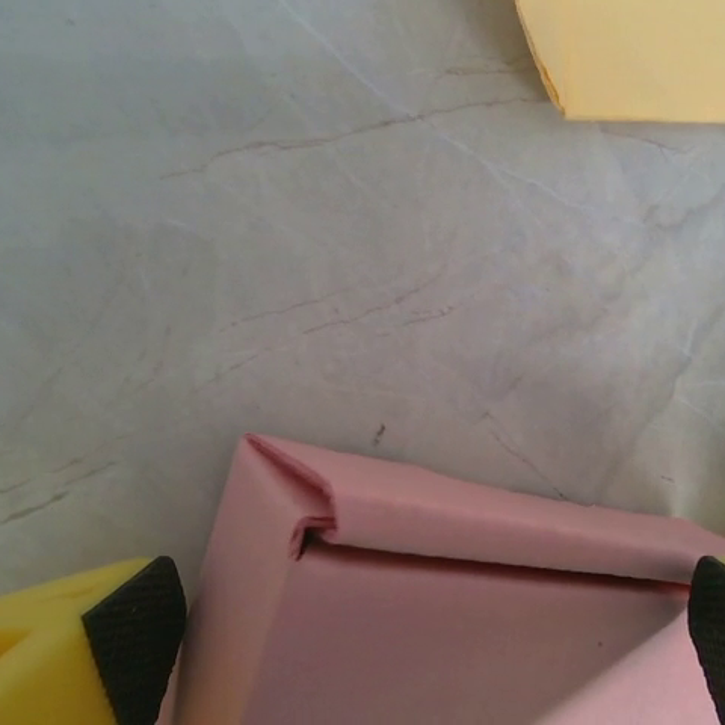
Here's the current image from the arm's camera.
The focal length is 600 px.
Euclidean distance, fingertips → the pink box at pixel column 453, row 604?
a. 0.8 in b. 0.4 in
b.
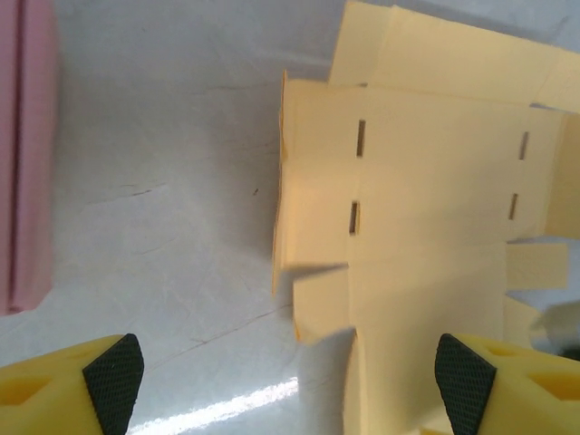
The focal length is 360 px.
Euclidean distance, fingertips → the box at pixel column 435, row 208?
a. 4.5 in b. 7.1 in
b.
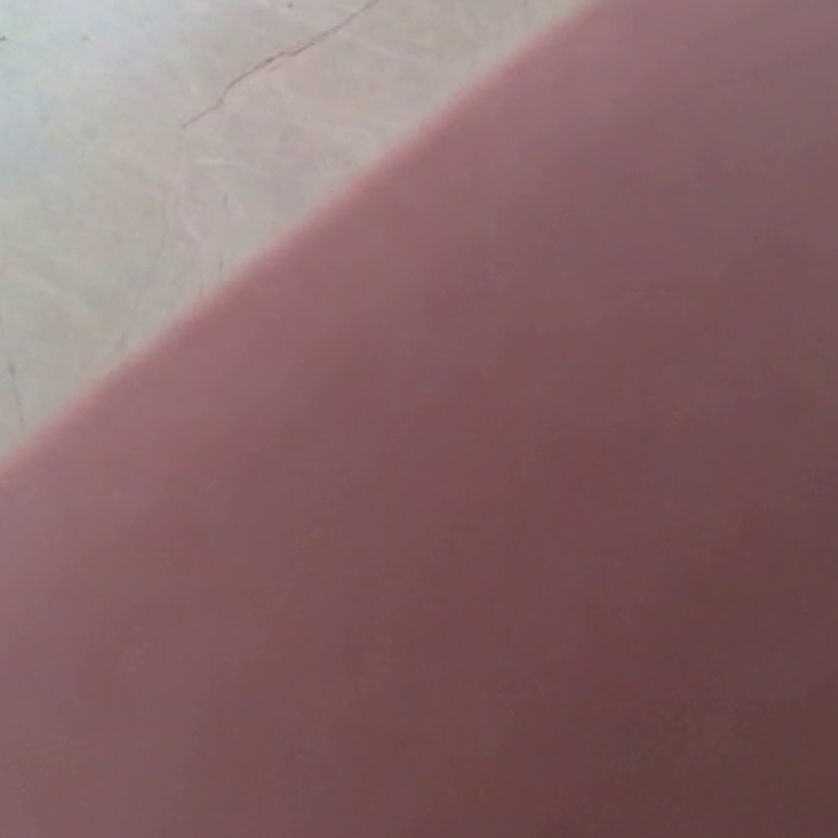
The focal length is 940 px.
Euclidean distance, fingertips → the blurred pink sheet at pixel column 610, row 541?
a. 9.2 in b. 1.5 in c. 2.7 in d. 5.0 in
b.
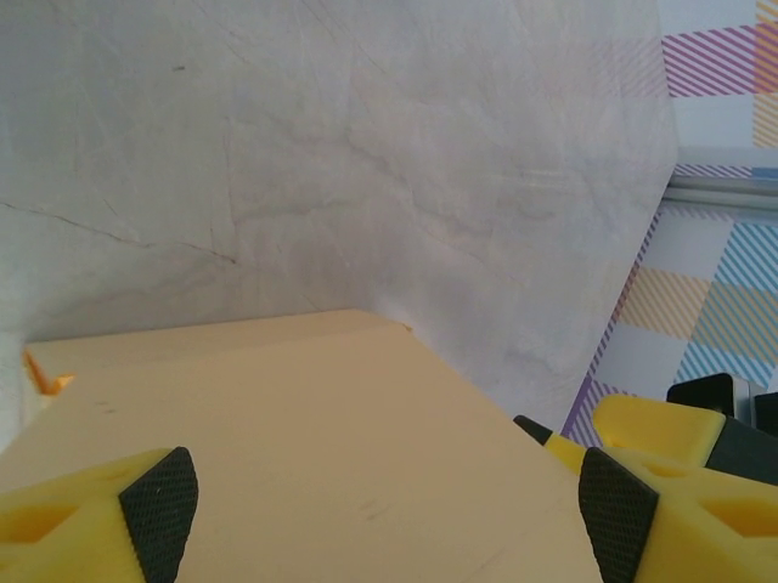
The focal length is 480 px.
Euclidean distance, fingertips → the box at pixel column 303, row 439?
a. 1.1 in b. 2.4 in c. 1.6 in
b.
